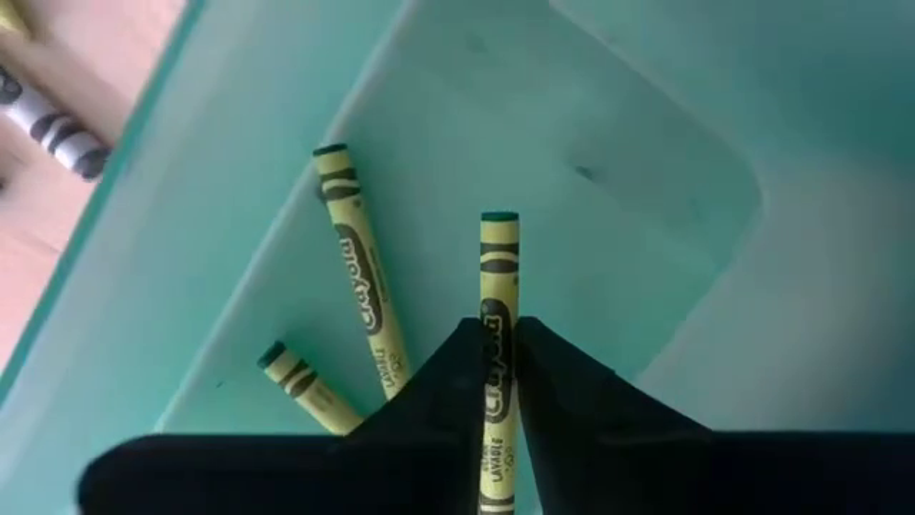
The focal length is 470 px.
- measured fingertip distance to the yellow crayon seen at column 340, row 192: 0.053 m
